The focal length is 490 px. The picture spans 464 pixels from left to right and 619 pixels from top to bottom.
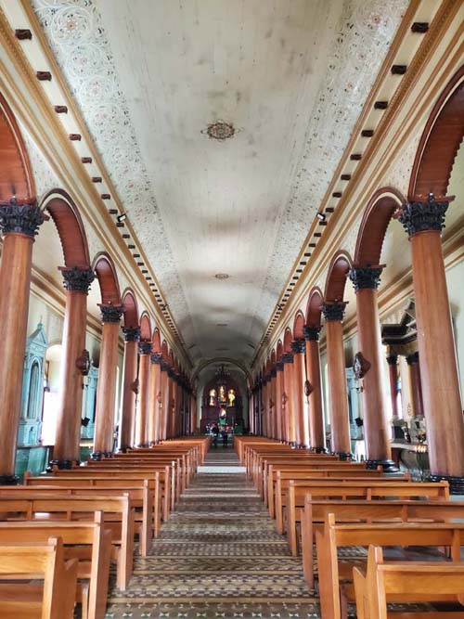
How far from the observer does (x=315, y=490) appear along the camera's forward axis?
4.60 m

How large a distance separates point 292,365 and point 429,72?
41.4 feet

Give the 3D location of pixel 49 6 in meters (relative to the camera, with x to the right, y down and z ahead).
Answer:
(-1.96, -3.27, 5.23)

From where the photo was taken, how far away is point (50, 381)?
49.6 ft

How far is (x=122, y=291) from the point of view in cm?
1184

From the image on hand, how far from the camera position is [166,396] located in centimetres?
2073

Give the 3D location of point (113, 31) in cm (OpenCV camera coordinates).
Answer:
(-140, -330, 577)

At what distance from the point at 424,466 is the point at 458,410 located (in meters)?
4.69

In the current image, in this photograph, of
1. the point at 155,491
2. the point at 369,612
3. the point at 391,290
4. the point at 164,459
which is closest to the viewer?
the point at 369,612

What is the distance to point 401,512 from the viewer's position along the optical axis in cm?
354

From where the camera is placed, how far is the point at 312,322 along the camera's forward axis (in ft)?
44.9

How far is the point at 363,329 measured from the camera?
8523 mm

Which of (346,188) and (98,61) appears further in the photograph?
(346,188)

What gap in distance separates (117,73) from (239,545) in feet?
19.5

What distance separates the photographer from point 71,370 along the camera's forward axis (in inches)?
323

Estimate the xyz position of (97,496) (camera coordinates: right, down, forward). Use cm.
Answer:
(-103, 145, 375)

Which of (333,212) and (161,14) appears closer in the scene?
(161,14)

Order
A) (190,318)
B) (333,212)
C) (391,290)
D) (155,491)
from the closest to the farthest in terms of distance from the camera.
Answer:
(155,491) → (333,212) → (391,290) → (190,318)

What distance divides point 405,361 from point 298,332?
3.53m

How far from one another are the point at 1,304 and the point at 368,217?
5689 mm

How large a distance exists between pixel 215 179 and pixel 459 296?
5.34 m

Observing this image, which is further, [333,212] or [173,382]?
[173,382]

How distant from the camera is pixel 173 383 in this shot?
76.7 feet
